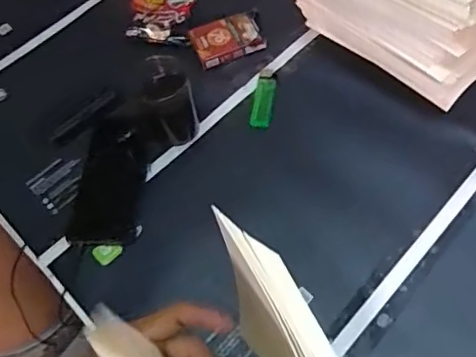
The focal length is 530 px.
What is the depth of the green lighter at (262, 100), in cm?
64.9
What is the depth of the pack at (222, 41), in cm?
70.0
